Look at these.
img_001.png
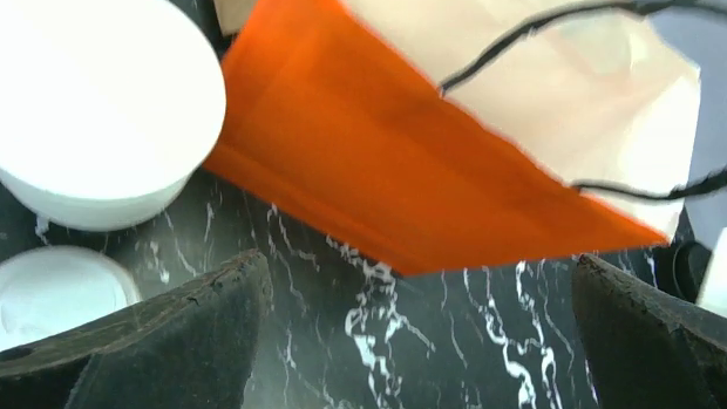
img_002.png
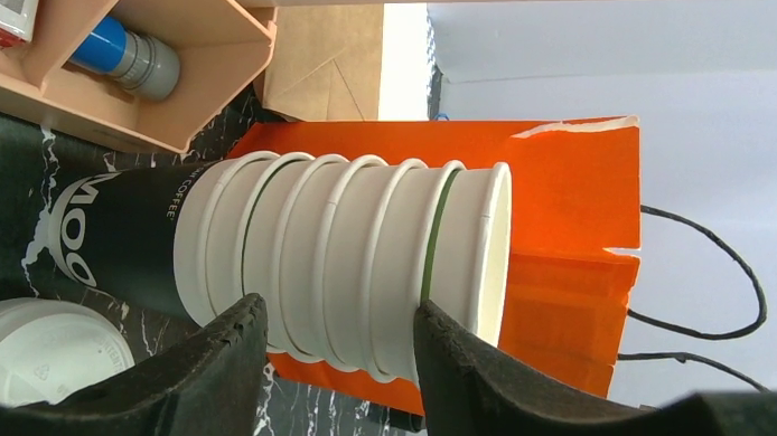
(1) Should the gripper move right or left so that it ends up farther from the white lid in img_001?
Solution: Right.
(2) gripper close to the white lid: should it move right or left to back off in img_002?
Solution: Right.
